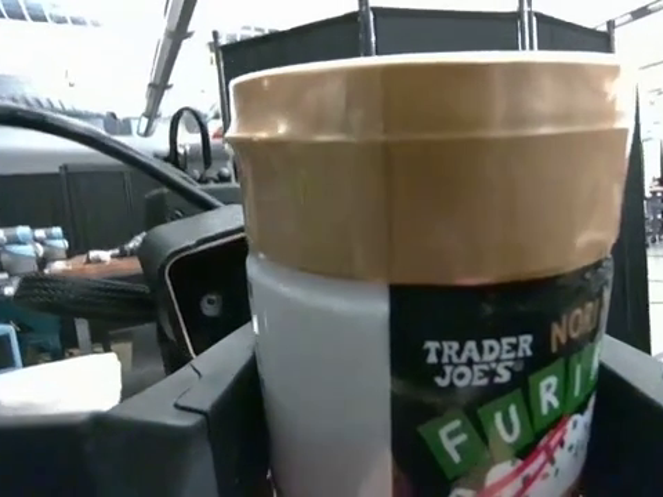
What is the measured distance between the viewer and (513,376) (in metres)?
0.058

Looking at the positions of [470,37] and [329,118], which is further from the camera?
[470,37]

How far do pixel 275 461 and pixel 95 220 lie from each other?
460.8 cm

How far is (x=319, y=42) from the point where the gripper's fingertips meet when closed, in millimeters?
1374

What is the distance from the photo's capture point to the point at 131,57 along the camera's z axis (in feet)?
12.010

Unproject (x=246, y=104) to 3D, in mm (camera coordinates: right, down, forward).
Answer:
(-12, -20, 64)

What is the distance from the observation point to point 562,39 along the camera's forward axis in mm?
1431

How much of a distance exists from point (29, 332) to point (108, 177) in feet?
7.949

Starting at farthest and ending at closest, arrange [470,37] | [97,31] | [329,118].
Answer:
[97,31] → [470,37] → [329,118]

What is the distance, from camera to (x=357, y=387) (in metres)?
0.062

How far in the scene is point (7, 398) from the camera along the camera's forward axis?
1.705 metres

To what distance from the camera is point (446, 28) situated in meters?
1.330

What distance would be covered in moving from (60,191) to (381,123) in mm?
4713

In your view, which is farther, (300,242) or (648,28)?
(648,28)

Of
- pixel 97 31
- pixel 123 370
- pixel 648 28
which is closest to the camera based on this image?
pixel 123 370

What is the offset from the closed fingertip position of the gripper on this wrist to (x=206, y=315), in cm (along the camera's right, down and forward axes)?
(-6.2, 0.4, 4.8)

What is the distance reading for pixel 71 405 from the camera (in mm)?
1735

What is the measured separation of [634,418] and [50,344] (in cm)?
254.3

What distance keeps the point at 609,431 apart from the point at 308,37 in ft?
4.698

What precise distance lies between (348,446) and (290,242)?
0.101ft

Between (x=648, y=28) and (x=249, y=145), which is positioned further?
(x=648, y=28)

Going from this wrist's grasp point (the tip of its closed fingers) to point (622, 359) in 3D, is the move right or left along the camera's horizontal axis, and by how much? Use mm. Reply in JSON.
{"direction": "right", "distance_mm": 31}

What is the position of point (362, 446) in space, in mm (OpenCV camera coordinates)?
(5, 28, 64)

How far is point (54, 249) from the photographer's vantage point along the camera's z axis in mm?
2697

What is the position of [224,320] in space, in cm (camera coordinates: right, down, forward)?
(-3.7, 2.6, 16.0)

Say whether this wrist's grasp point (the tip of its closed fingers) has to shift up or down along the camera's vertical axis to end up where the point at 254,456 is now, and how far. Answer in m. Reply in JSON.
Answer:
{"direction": "down", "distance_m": 0.017}

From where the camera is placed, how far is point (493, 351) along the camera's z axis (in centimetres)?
5.7
